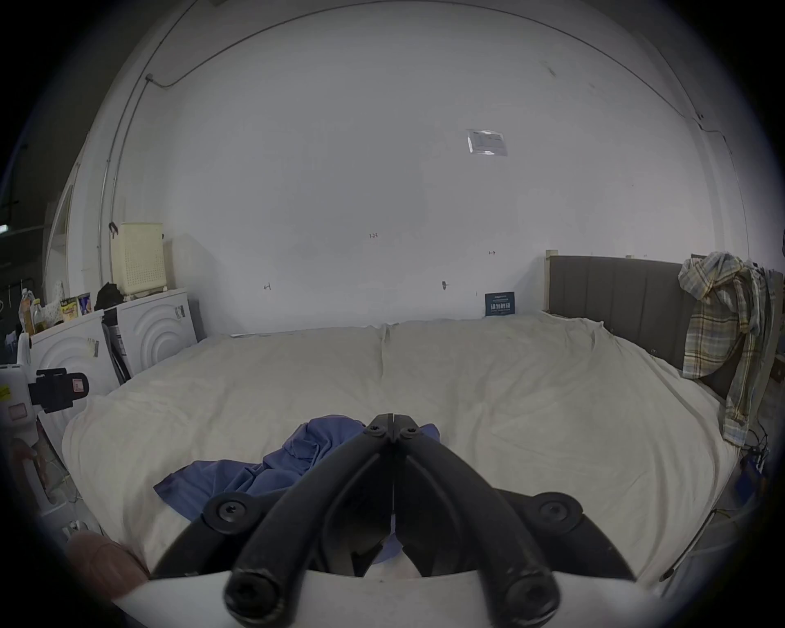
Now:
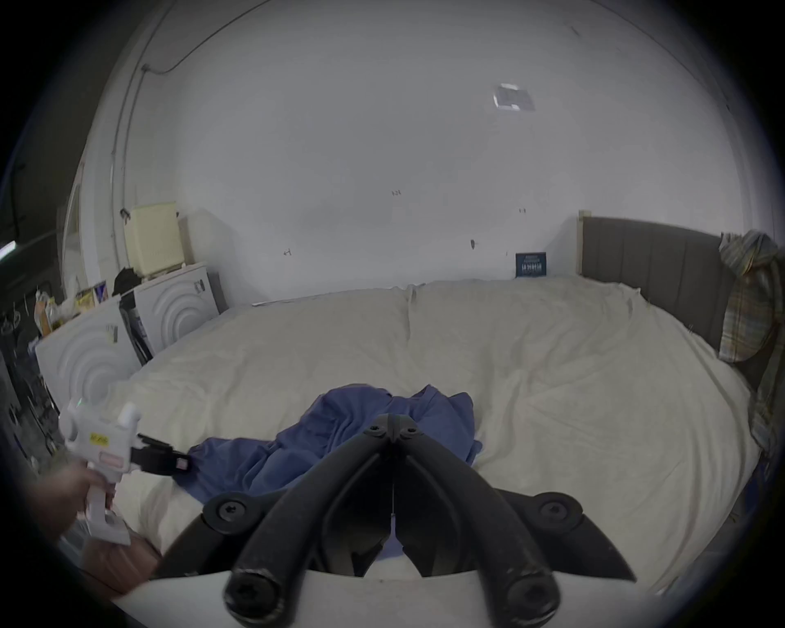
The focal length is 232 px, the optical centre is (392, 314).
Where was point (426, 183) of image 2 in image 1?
[402, 227]
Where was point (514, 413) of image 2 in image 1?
[476, 440]
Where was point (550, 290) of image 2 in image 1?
[517, 328]
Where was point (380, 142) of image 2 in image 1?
[362, 185]
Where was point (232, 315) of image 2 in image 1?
[211, 344]
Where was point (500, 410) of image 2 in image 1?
[464, 438]
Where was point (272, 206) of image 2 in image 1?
[255, 240]
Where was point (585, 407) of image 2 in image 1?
[544, 433]
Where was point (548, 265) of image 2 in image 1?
[516, 303]
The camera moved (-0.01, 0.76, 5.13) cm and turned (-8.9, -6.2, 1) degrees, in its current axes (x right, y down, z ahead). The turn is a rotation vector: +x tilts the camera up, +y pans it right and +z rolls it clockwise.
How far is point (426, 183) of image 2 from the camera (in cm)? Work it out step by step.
In image 1: (402, 227)
Lens distortion: too large to triangulate
Depth by eye ~ 96.8 cm
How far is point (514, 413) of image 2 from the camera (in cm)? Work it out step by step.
In image 1: (476, 440)
Lens distortion: too large to triangulate
Depth by eye ~ 30.1 cm
